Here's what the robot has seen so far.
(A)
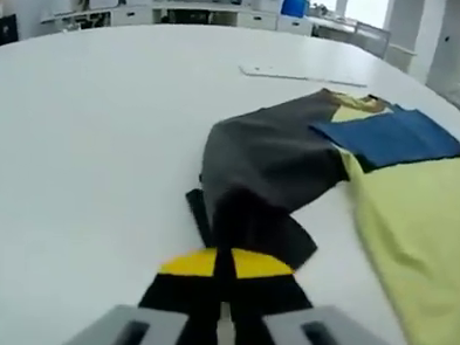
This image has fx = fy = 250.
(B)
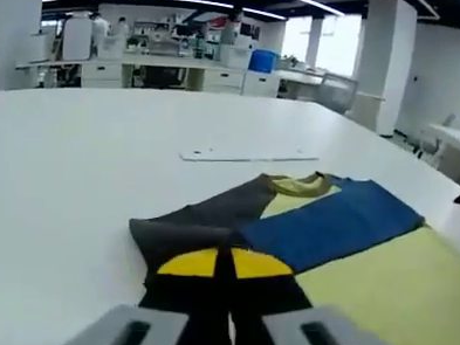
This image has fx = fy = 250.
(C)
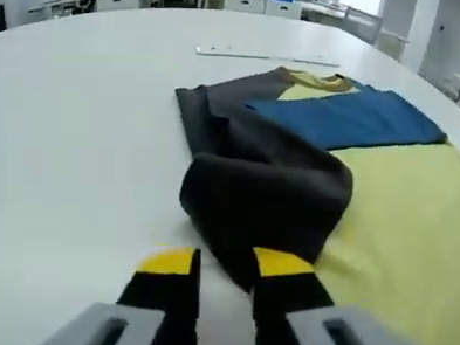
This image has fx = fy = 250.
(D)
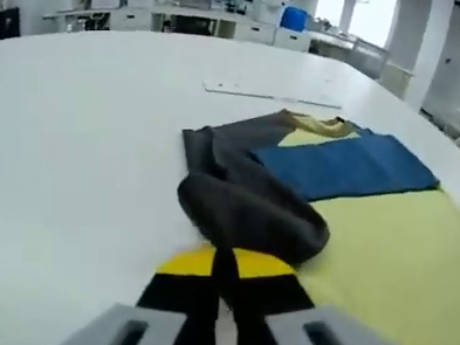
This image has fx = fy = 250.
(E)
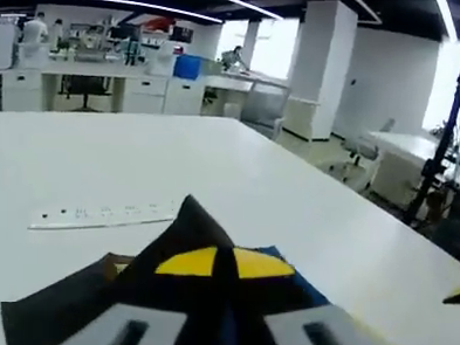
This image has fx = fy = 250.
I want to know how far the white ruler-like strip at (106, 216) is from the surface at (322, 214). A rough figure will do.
They're about 41 centimetres apart.
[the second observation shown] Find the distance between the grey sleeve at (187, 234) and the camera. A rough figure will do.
I'd say 25 centimetres.
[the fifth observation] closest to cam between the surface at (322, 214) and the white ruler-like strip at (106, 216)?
The white ruler-like strip at (106, 216) is the nearer one.
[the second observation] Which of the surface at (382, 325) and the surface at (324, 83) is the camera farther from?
The surface at (324, 83) is more distant.
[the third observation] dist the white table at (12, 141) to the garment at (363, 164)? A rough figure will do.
Around 36 centimetres.
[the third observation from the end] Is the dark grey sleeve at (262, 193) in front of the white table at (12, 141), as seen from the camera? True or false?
true
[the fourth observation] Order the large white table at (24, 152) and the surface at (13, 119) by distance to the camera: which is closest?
That would be the large white table at (24, 152).
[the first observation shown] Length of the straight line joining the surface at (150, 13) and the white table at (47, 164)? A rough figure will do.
approx 222 centimetres
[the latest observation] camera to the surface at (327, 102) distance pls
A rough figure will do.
Looks like 383 centimetres.
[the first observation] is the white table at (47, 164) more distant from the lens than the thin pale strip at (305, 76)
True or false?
false
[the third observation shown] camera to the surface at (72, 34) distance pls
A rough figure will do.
I'd say 49 centimetres.
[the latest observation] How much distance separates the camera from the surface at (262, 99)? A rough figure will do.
Maybe 261 centimetres.
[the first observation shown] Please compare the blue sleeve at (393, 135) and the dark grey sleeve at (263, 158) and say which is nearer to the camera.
The dark grey sleeve is nearer.
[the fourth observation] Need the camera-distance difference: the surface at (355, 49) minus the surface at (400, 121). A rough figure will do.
173 centimetres.
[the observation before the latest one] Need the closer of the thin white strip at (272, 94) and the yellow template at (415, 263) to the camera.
Looks like the yellow template.
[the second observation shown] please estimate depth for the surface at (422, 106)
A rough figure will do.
Looks like 342 centimetres.
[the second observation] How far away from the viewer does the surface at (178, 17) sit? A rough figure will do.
The surface at (178, 17) sits about 512 centimetres away.
